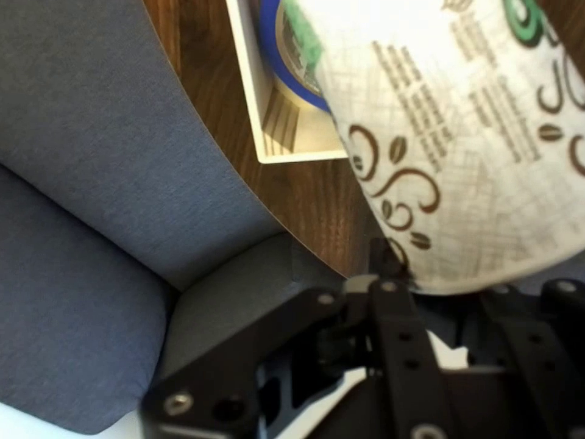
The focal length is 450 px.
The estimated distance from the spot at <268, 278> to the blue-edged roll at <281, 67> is 91 cm.
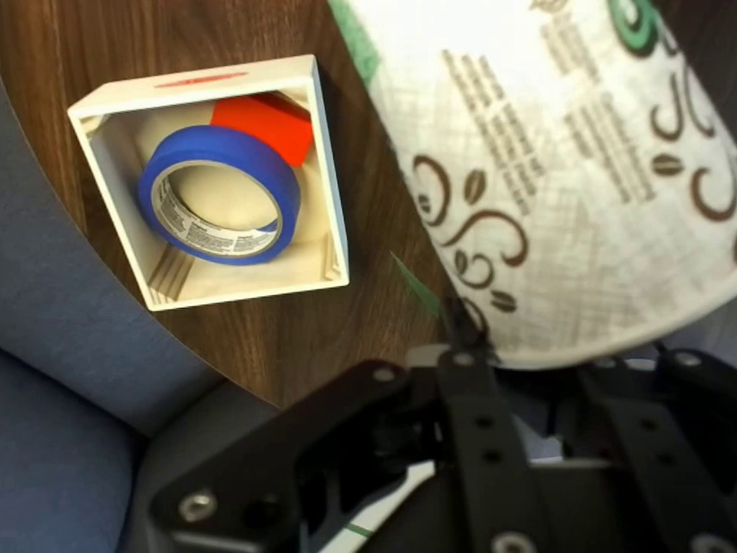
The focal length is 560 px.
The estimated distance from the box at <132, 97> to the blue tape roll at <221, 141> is 5 cm.
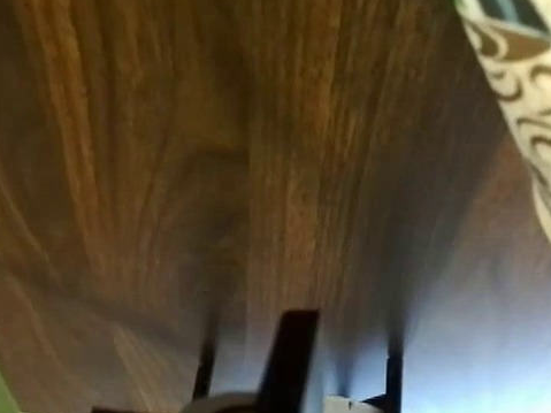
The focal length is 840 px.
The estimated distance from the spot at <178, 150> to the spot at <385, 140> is 7 cm.
